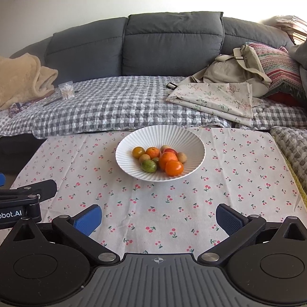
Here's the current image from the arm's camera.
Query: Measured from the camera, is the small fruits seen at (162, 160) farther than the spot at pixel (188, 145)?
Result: No.
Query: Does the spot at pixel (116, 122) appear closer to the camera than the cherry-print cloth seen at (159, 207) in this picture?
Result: No.
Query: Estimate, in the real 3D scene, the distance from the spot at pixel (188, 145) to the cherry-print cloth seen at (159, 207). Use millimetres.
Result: 187 millimetres.
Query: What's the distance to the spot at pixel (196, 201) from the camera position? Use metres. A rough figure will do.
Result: 0.34 metres.
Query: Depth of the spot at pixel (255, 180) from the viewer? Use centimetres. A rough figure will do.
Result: 37 centimetres.
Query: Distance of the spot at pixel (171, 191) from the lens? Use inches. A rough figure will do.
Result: 14 inches.
